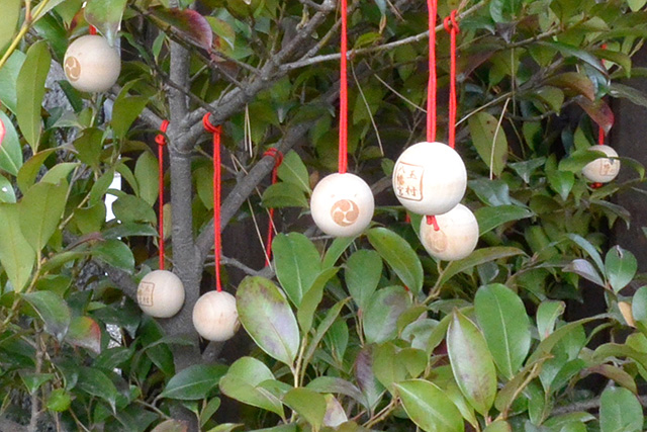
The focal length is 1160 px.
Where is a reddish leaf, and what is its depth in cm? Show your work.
Position in the image: (187, 25)
Edge pixels: (153, 8), (212, 39)
Size in the image = sqrt((212 - 153)^2 + (39 - 8)^2) = 67 px
Real size: about 3.7 cm
Distance from the camera = focal length * real size / size in the image = 1160 * 3.7 / 67 = 64.1 cm
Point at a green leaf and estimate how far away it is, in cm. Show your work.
Position in the image: (32, 91)
Edge pixels: (33, 152), (38, 41)
Size in the image = sqrt((38 - 33)^2 + (152 - 41)^2) = 111 px
Real size: about 6.2 cm
Distance from the camera = focal length * real size / size in the image = 1160 * 6.2 / 111 = 64.8 cm
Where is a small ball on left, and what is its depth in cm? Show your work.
Position in the image: (91, 64)
Edge pixels: (70, 44), (113, 84)
Size in the image = sqrt((113 - 70)^2 + (84 - 44)^2) = 59 px
Real size: about 3.5 cm
Distance from the camera = focal length * real size / size in the image = 1160 * 3.5 / 59 = 68.8 cm
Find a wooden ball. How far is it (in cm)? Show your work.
Position in the image: (430, 178)
Edge pixels: (393, 184), (466, 172)
Size in the image = sqrt((466 - 393)^2 + (184 - 172)^2) = 74 px
Real size: about 3.8 cm
Distance from the camera = focal length * real size / size in the image = 1160 * 3.8 / 74 = 59.6 cm
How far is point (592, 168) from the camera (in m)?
0.891
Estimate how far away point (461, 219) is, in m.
0.644
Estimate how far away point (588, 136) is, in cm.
96.9
